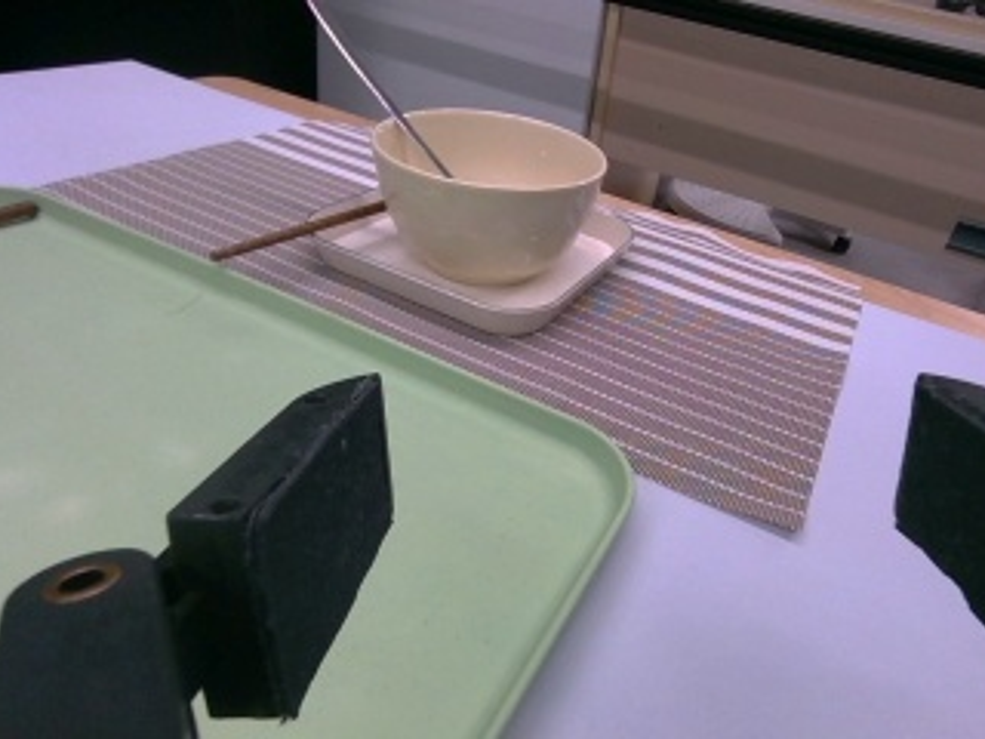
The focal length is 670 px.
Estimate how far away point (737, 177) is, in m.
1.441
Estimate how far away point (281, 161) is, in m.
0.464
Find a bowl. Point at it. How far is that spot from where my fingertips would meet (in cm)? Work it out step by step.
Where the fingertips would meet: pixel (638, 420), depth: about 11.2 cm
Bowl: pixel (490, 223), depth: about 31.3 cm
Forward = object depth - fingertip depth = 31.3 - 11.2 = 20.1 cm
Right of the fingertips: about -5.3 cm
Down from the fingertips: about -7.7 cm
Total distance = sqrt(forward^2 + right^2 + down^2) = sqrt(20.1^2 + (-5.3)^2 + (-7.7)^2) = 22.2 cm
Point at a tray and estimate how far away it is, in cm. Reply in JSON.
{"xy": [124, 355], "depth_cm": 26.6}
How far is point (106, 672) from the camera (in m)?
0.049
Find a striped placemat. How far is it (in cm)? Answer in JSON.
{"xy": [694, 355], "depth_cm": 34.0}
